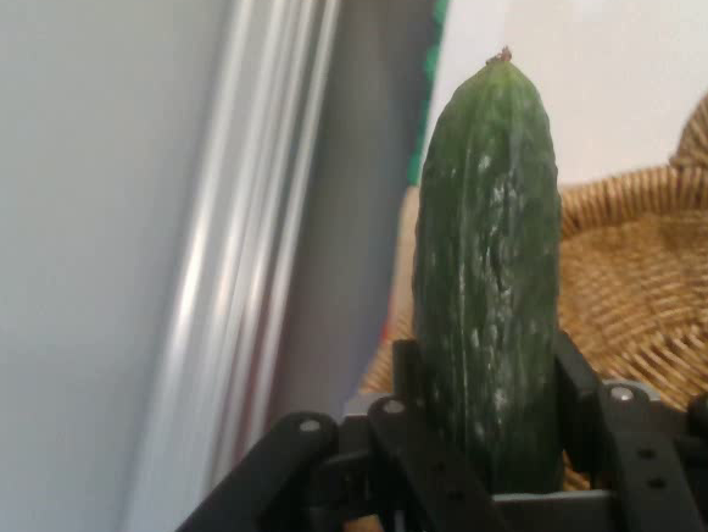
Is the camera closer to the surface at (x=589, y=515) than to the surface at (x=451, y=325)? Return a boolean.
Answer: true
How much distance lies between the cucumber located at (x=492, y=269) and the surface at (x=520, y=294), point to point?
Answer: 0.8 centimeters
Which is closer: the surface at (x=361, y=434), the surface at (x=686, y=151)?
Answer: the surface at (x=361, y=434)
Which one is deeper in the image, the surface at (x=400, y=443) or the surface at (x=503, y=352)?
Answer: the surface at (x=503, y=352)
